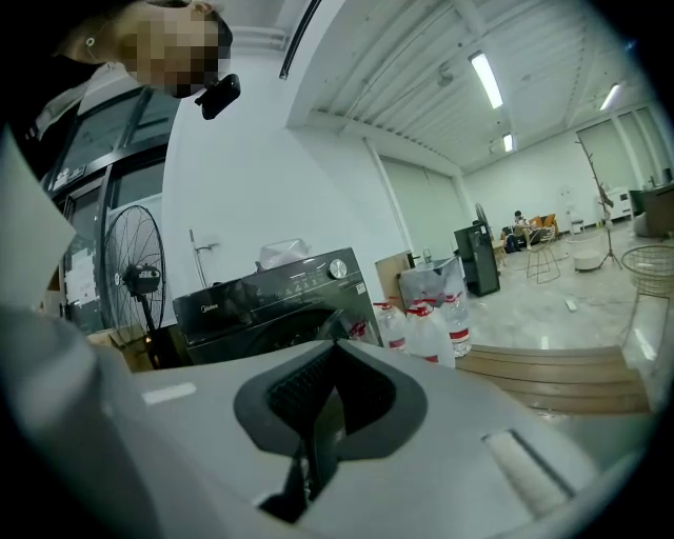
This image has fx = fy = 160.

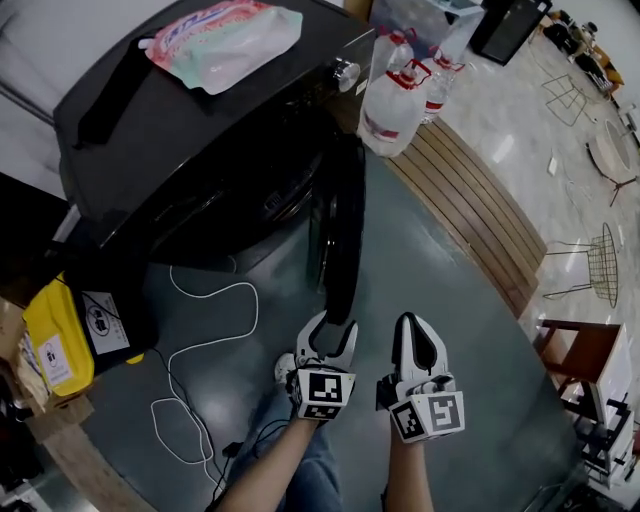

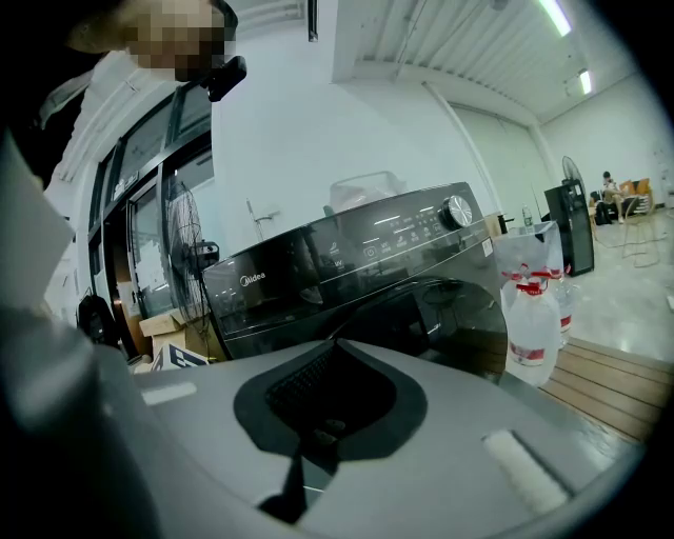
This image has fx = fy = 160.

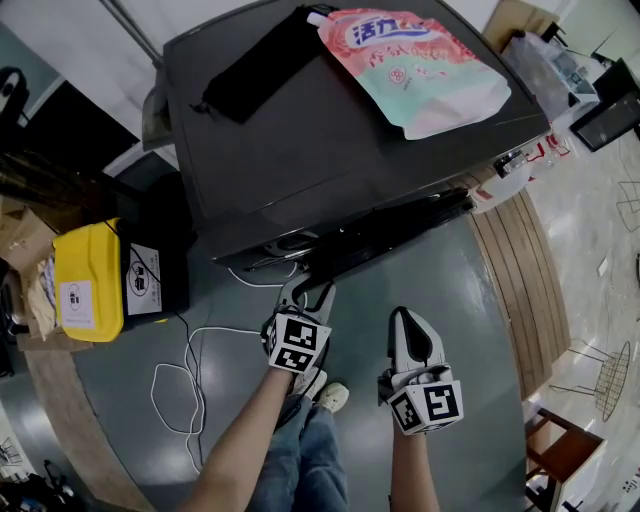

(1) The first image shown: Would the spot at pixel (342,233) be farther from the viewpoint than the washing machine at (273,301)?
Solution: yes
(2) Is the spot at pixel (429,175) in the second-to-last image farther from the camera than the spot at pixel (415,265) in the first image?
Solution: no
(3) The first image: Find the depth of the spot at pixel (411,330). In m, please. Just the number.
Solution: 0.86
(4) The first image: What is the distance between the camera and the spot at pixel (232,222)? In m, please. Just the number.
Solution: 1.05
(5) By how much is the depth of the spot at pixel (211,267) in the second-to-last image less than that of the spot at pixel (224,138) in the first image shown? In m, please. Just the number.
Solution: 0.81
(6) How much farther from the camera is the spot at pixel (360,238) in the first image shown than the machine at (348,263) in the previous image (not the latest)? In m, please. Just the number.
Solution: 1.34
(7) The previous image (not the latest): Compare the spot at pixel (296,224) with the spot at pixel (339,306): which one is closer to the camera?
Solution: spot at pixel (339,306)
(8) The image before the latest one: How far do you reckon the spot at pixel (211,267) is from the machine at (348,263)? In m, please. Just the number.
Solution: 0.24
